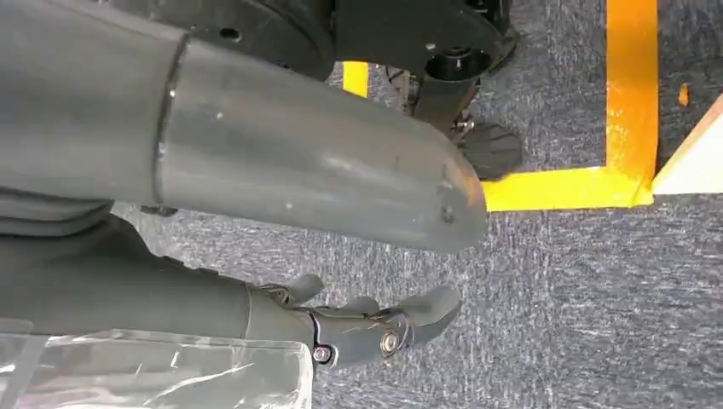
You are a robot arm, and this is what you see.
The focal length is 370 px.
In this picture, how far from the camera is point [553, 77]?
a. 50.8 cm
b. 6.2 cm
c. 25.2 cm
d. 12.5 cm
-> a.
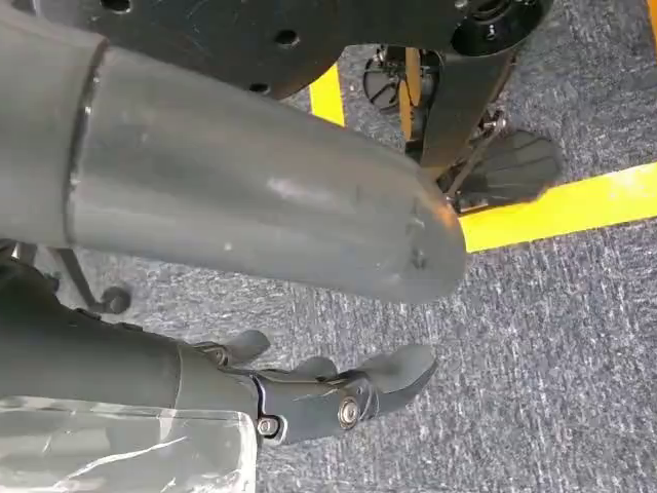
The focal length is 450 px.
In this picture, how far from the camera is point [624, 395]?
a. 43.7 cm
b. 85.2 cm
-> a.
